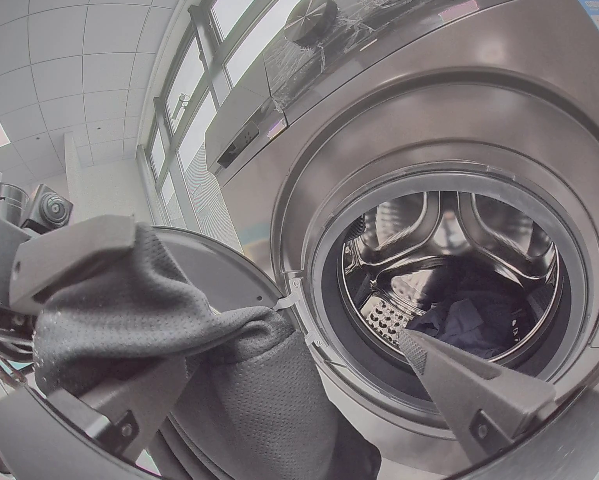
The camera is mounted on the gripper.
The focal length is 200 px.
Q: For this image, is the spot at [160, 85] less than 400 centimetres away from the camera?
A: yes
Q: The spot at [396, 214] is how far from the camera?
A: 44.2 centimetres
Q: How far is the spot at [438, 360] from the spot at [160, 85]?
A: 346.7 centimetres
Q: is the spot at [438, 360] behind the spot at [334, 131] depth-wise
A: no
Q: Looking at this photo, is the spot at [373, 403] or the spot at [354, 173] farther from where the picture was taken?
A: the spot at [373, 403]
